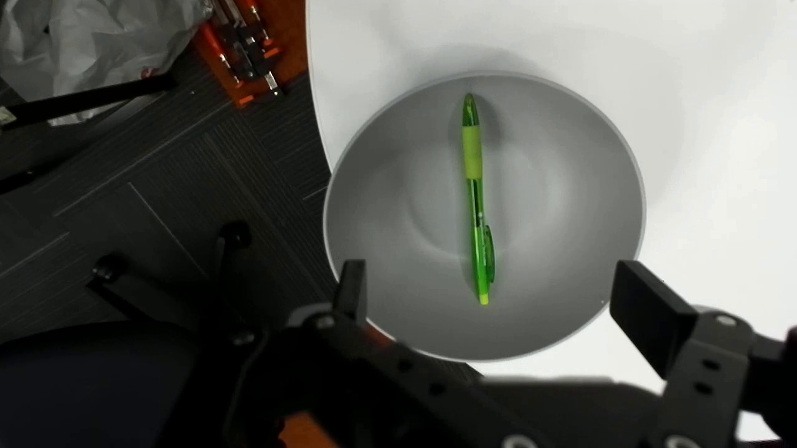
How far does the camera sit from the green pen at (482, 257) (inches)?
Close to 11.8 in.

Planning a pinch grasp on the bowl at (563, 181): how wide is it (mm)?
I'd say 167 mm.

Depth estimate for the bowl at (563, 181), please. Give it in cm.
About 28.7 cm.

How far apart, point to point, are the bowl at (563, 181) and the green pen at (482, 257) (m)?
Approximately 0.070 m.

